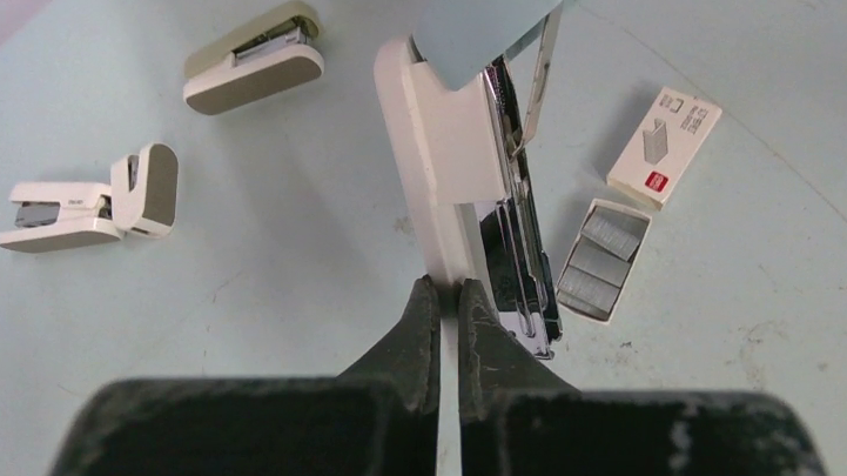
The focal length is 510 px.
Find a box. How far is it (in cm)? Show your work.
Position in the image: (679, 121)
Endpoints: (631, 196), (695, 96)
Apparent size = sqrt((695 - 631)**2 + (196 - 96)**2) = 119 px
Actual size ~ 5.8 cm
Distance from the camera = focal length * actual size / apparent size = 510 * 5.8 / 119 = 24.9 cm
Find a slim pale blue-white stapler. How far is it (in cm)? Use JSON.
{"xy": [458, 131], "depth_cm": 12.3}
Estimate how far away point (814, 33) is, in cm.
25.0
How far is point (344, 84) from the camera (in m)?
0.34
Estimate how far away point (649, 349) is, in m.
0.23
